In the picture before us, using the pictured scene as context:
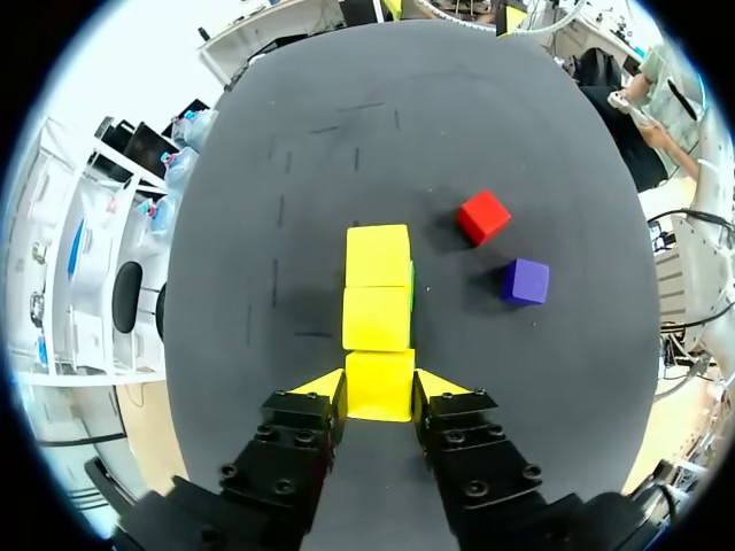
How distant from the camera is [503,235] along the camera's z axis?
0.641 feet

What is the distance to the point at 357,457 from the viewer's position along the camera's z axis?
182 mm

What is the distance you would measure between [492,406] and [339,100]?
35.8 cm

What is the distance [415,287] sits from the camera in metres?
0.20

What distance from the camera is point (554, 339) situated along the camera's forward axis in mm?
171

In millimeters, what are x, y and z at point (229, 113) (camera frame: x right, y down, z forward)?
(-284, -318, 310)

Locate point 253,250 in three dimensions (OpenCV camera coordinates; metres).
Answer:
(-0.135, -0.032, 0.236)

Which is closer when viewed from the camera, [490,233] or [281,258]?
[490,233]

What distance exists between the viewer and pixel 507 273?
18.0 centimetres

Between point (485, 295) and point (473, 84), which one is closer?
point (485, 295)

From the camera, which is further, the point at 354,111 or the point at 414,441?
the point at 354,111

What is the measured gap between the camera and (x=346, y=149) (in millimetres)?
239

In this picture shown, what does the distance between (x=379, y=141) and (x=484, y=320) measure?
8.26 inches

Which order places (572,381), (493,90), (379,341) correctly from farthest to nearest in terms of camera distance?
1. (493,90)
2. (572,381)
3. (379,341)

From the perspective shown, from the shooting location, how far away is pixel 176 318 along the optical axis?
0.24 m

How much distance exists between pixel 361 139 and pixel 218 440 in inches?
15.96

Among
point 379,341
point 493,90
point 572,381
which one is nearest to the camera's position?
point 379,341

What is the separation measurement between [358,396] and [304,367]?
0.12 m

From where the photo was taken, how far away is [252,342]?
0.22 metres

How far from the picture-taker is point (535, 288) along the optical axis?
6.11 inches

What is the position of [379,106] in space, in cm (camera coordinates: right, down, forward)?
(0.1, -21.8, 24.5)

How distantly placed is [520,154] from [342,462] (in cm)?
36.7

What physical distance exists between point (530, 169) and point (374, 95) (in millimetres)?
213
